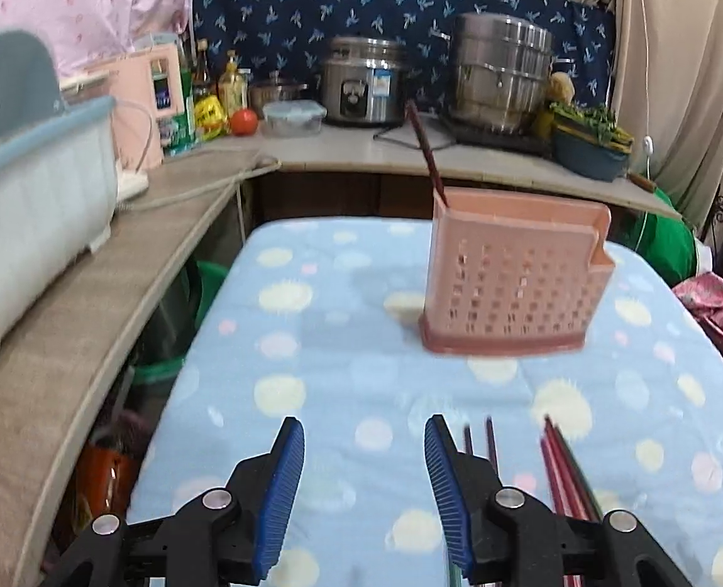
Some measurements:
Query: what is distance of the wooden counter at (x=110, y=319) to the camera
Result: 11.6 in
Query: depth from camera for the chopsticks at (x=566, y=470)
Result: 10.1 in
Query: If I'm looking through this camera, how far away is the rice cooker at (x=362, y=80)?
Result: 34.9 in
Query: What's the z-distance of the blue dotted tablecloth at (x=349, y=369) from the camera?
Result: 13.7 in
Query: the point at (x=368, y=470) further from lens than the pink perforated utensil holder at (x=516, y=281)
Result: no
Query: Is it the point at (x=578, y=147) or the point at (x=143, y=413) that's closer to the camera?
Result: the point at (x=143, y=413)
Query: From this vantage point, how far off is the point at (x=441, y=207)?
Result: 11.8 in
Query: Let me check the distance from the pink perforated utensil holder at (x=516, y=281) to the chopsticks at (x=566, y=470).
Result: 6.5 in
